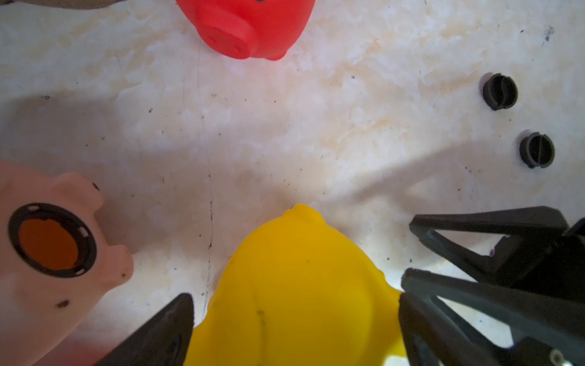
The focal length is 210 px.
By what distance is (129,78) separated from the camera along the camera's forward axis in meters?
0.18

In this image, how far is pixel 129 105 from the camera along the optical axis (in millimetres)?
180

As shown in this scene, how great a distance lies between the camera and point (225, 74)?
0.19m

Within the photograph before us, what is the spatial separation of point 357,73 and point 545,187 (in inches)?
9.08

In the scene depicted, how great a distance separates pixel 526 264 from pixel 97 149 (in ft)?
1.05

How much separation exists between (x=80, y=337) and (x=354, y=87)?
11.60 inches

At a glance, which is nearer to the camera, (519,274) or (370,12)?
(519,274)

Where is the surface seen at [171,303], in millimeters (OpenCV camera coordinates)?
(-47, 44, 85)

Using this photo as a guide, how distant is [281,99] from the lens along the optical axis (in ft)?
0.65

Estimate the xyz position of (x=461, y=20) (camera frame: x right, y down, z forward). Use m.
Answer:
(0.184, -0.165, 0.232)

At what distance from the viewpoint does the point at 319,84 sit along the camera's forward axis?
0.20m

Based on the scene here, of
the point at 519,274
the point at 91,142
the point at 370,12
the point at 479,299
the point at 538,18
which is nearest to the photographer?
the point at 479,299

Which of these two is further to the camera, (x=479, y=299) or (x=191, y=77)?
(x=191, y=77)

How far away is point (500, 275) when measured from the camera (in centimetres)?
14.9

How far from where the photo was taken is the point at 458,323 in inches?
4.82

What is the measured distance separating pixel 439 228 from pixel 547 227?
0.175 ft

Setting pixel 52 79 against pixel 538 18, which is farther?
pixel 538 18

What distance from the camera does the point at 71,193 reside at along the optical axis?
0.14m

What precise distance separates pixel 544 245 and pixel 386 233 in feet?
0.32

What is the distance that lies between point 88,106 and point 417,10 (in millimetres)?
322

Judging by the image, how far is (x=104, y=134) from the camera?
0.576ft

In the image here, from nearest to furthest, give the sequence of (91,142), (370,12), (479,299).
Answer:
(479,299) → (91,142) → (370,12)

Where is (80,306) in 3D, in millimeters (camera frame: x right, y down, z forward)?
(-114, 62, 116)
